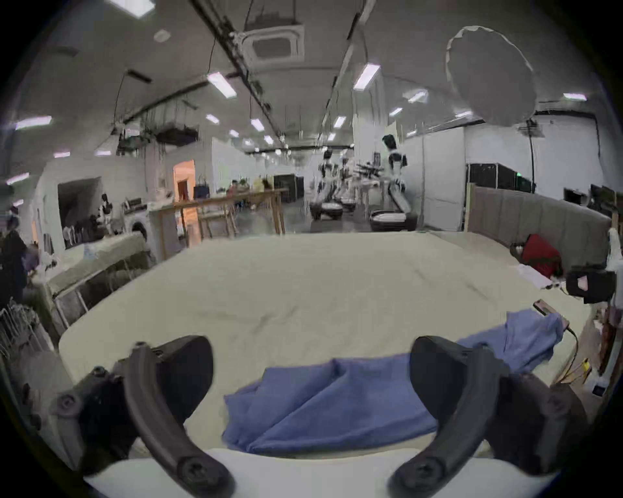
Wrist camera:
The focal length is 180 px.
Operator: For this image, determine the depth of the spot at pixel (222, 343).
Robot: 329 millimetres.
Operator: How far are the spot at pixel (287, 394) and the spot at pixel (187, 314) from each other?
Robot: 365 millimetres.
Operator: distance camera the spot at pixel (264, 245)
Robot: 987 millimetres.
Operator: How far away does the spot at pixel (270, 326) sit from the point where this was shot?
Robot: 386 millimetres.
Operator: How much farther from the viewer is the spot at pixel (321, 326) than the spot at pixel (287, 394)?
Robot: 160 millimetres.
